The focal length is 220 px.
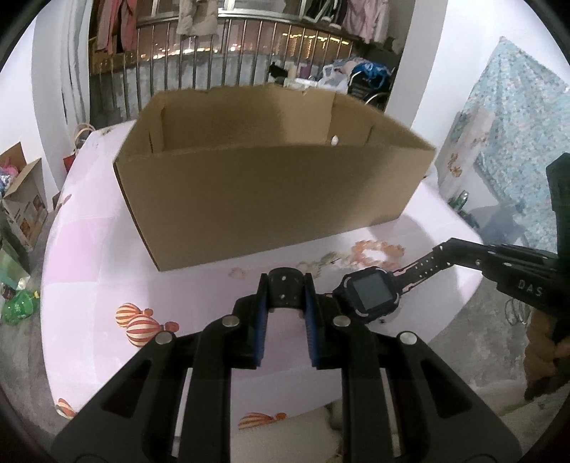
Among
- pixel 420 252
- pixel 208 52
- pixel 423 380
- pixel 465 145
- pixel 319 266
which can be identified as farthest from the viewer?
pixel 208 52

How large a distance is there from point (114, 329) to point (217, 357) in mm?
141

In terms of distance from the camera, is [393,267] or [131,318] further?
[393,267]

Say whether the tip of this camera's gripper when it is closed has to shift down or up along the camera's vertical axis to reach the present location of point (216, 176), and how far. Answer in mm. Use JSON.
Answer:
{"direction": "up", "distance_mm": 66}

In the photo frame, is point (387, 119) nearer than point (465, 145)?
Yes

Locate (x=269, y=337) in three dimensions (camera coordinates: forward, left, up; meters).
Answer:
(0.149, 0.013, -0.083)

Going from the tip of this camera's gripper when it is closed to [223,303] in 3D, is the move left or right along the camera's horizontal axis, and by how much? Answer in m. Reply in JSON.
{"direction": "left", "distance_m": 0.050}

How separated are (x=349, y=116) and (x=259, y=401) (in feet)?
1.270

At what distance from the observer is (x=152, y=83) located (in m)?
1.528

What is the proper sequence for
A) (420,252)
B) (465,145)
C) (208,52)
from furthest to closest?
(208,52) → (465,145) → (420,252)

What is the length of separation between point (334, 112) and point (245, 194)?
0.297 meters

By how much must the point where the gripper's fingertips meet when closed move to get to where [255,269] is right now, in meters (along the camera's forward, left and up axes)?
(0.059, 0.028, -0.002)

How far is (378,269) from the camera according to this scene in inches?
6.02

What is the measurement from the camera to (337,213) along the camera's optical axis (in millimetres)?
207

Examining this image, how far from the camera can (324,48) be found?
177.7cm

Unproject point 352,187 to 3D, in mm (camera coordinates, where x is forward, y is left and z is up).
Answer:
(187, -59, 35)

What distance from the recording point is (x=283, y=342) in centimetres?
14.8

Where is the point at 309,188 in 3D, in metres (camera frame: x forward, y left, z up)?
(0.167, -0.018, 0.030)

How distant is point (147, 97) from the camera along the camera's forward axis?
1603 mm

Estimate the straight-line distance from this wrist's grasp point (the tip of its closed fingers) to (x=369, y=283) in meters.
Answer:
0.062

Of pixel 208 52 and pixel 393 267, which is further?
pixel 208 52

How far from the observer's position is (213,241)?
0.170m

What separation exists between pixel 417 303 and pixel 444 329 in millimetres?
49

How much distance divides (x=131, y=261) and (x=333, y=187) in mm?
198

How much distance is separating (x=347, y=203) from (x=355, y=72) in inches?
67.76

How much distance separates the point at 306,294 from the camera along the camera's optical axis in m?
0.100

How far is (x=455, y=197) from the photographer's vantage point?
50.99 inches
